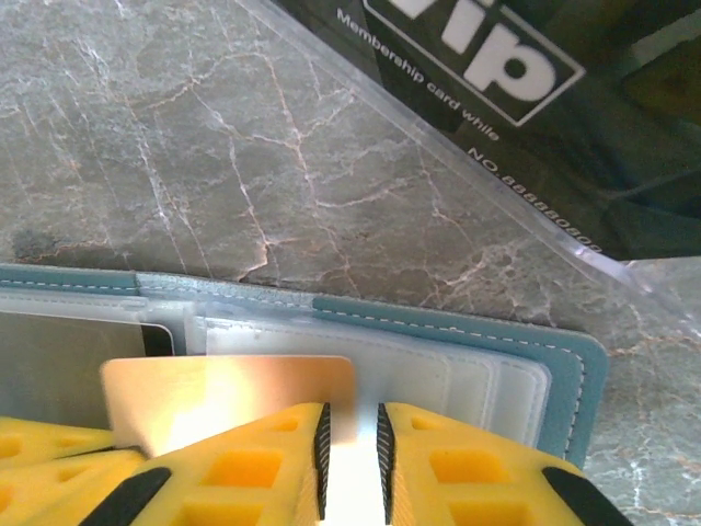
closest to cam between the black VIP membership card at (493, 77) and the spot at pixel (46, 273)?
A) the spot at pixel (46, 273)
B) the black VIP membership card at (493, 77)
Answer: B)
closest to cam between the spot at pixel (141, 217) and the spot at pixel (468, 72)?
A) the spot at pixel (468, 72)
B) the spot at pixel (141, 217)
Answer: A)
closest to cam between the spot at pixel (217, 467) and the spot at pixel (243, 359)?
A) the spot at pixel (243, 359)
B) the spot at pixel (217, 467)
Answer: B)
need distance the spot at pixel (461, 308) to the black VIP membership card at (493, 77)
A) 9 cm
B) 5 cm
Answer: B)
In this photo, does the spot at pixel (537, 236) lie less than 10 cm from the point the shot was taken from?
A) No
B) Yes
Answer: B)
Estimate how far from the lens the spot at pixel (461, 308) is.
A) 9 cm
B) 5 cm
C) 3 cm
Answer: A)
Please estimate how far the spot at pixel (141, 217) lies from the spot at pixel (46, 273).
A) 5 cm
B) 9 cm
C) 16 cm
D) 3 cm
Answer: D)
